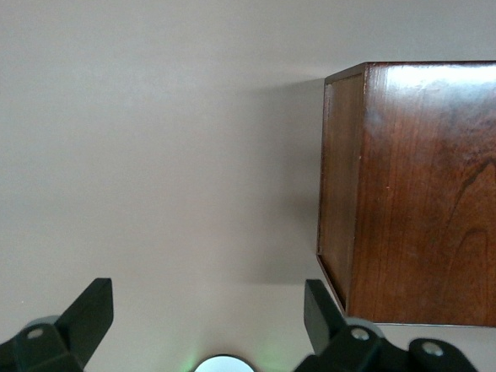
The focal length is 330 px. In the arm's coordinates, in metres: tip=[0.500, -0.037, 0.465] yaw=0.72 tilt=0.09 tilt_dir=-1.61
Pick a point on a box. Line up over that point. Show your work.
Box: at (412, 186)
Spot straight below the gripper: (239, 168)
Gap right in the picture ≈ 0.222 m
Gap up in the picture ≈ 0.005 m (measured parallel to the ground, though from here the point appears below the landing spot)
Picture right, in the arm's axes = (cos(yaw), sin(yaw)) = (cos(0.72), sin(0.72)) = (0.752, 0.659)
Picture up, in the arm's axes = (-sin(yaw), cos(yaw)) = (-0.659, 0.752)
Move = gap right * picture right + gap up * picture up = 0.222 * (0.752, 0.659) + 0.005 * (-0.659, 0.752) = (0.164, 0.150) m
Goal = tip + move = (0.500, -0.037) + (0.164, 0.150) = (0.664, 0.113) m
Length of the move = sqrt(0.164^2 + 0.150^2) = 0.222 m
Lined up to begin with (within 0.02 m)? 0.222 >= 0.02, so no
